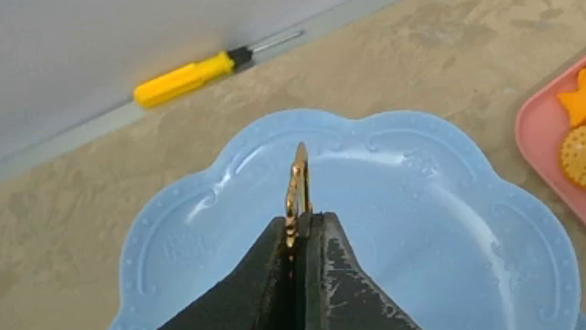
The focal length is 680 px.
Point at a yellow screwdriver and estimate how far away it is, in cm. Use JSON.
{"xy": [157, 90], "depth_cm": 53.9}
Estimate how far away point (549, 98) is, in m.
0.491
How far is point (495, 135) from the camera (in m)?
0.488
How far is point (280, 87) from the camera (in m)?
0.529
